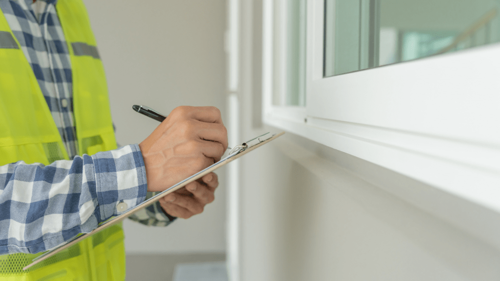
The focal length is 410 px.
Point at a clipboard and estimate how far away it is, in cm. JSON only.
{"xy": [170, 189], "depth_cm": 40.1}
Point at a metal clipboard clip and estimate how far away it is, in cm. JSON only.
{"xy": [251, 143], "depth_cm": 43.3}
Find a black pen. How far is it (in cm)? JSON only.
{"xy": [151, 113], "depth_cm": 51.0}
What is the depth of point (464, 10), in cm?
28.6
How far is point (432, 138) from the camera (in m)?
0.288
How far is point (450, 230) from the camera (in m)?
0.257
